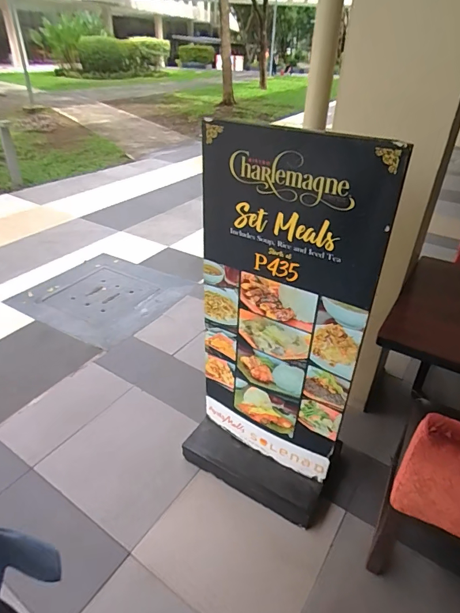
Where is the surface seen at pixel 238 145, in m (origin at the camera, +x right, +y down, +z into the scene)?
(0.025, -0.473, 1.131)

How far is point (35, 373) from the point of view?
2258mm

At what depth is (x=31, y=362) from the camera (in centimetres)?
231.2

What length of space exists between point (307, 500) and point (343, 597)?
1.059 ft

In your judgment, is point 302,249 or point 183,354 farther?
point 183,354

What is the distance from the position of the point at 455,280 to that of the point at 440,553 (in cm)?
122.2

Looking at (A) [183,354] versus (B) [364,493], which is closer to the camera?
(B) [364,493]

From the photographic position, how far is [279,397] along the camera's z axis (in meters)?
1.52

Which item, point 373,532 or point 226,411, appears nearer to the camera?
point 373,532

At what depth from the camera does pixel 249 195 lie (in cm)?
119.2

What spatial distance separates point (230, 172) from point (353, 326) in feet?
2.02

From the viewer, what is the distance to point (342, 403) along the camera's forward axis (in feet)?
4.54

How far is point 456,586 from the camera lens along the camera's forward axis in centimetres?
128.8

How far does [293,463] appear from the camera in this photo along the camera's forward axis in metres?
1.62

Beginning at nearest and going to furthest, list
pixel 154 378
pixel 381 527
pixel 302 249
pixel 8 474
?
pixel 302 249 → pixel 381 527 → pixel 8 474 → pixel 154 378

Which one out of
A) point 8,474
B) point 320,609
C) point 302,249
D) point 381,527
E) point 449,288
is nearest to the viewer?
point 302,249

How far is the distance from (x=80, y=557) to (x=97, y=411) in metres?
0.70

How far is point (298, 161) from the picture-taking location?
3.536 feet

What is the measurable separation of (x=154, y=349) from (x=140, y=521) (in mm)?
1073

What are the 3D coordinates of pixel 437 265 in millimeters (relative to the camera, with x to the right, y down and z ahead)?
(1080, -213, 1992)

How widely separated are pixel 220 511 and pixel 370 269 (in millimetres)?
1160

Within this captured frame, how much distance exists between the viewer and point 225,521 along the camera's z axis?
1.59 meters

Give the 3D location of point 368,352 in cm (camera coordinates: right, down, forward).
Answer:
(56.2, 18.6, 157.0)
